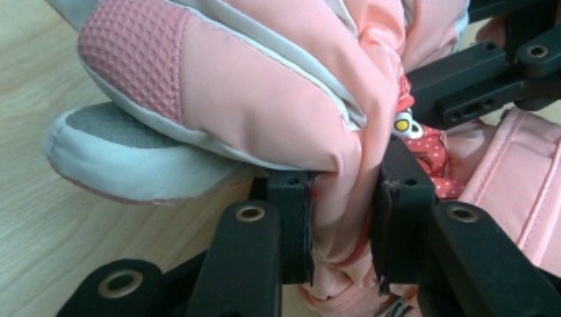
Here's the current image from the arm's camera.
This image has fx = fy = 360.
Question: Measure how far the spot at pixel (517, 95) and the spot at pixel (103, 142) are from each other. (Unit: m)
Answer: 0.132m.

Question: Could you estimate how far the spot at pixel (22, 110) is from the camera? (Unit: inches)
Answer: 5.9in.

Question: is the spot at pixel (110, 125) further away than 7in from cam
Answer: No.

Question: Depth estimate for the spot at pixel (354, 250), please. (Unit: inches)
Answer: 3.8in.

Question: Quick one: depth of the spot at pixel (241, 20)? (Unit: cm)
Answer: 6.6cm.

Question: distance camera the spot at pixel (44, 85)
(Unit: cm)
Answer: 15.8cm.

